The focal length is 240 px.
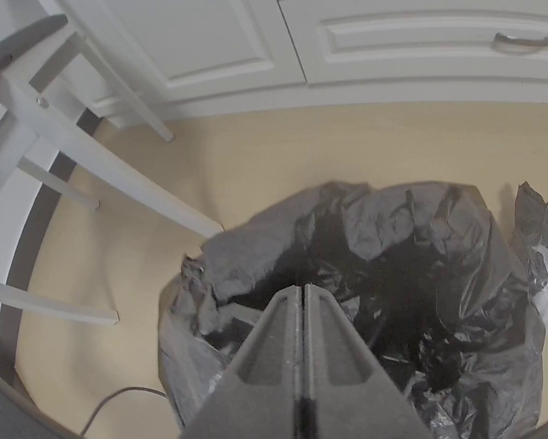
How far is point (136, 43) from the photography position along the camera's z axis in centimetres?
40.4

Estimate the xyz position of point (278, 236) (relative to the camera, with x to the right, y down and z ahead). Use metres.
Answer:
(0.003, 0.010, 0.144)

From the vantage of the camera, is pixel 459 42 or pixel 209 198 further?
pixel 209 198

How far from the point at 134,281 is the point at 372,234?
55.2 cm

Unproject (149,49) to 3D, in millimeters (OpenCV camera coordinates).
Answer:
(-286, -352, 419)

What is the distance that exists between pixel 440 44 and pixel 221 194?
50.7 cm

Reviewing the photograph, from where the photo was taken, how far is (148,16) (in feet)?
1.10

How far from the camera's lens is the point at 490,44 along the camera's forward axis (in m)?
0.23

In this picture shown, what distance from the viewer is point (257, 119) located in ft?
1.84

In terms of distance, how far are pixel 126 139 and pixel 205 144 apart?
1.290 feet

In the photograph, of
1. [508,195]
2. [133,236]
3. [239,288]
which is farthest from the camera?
[133,236]

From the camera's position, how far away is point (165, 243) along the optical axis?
1.732ft

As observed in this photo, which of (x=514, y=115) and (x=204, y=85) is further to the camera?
(x=204, y=85)

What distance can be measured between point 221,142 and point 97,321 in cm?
49.7

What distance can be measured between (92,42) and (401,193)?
70.2 centimetres

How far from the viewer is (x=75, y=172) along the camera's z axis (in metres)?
0.84

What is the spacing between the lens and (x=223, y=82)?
481 millimetres

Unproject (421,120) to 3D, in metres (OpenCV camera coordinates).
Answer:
(0.293, -0.185, 0.402)

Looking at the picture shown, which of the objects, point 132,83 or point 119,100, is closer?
point 132,83

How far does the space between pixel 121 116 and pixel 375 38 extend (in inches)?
33.10

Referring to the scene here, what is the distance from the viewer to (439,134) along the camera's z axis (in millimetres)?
381

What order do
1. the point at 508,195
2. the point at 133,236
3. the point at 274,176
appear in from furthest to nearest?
1. the point at 133,236
2. the point at 274,176
3. the point at 508,195

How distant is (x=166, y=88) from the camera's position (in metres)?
0.54
